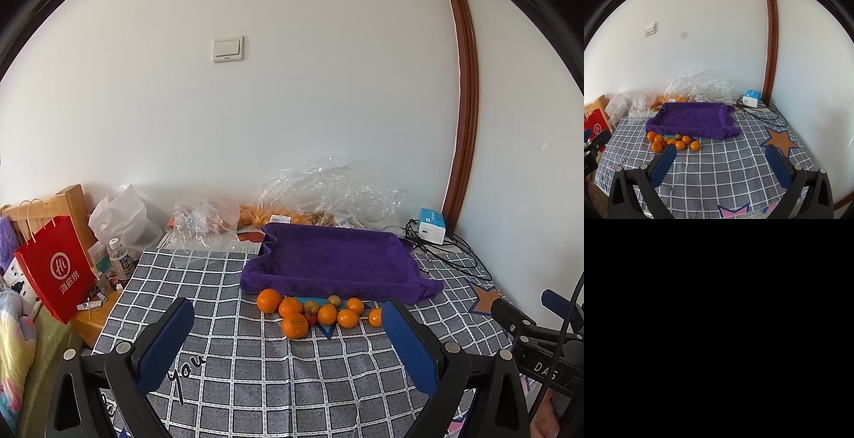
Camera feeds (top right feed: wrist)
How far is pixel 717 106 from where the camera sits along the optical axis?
1.747 ft

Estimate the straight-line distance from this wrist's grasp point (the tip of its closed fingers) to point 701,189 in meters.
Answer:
0.195

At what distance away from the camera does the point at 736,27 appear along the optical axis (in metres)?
0.467

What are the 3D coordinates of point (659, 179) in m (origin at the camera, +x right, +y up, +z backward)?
(-0.051, -0.055, -0.064)

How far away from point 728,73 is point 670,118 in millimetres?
444

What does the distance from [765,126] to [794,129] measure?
201 millimetres

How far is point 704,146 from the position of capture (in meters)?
0.349

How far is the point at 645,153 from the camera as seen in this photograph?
287mm

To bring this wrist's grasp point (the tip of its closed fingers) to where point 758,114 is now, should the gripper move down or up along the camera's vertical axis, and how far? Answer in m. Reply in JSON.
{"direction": "up", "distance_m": 0.035}

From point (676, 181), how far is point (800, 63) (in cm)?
69.2

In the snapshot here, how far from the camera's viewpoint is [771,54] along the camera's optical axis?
21.35 inches

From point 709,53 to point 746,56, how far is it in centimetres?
23.3

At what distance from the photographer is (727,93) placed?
0.617 meters

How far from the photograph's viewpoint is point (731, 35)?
0.498 meters

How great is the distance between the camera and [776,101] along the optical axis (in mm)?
617

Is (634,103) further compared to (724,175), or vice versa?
(634,103)

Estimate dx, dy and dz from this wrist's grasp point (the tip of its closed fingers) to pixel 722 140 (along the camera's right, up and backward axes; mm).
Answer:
(3, -56, -244)

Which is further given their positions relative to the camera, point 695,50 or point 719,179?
point 695,50

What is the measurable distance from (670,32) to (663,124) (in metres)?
0.547

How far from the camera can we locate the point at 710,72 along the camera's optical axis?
612 mm

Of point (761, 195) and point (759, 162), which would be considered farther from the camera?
point (759, 162)

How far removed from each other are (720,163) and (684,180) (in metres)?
0.124

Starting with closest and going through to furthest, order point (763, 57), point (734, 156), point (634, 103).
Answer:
point (734, 156) < point (634, 103) < point (763, 57)

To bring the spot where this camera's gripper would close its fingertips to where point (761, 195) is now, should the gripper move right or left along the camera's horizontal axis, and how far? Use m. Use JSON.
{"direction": "right", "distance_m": 0.107}

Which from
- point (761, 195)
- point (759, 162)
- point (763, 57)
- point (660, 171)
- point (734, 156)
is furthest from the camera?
point (763, 57)

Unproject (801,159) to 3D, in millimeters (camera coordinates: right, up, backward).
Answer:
(304, -170, -279)

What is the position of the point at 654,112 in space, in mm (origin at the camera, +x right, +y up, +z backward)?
(-382, 11, -509)
